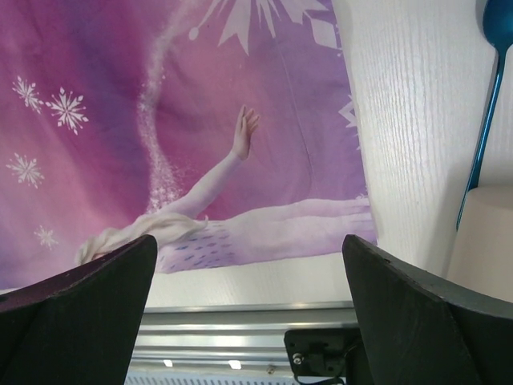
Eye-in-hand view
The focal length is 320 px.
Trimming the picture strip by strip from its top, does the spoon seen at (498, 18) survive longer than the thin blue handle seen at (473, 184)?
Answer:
No.
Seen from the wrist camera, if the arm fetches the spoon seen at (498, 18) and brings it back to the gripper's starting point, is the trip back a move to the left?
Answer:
Yes.
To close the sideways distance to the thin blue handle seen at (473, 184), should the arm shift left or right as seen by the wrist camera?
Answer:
Right.
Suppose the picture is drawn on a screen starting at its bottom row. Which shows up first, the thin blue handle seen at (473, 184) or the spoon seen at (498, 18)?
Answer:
The thin blue handle.
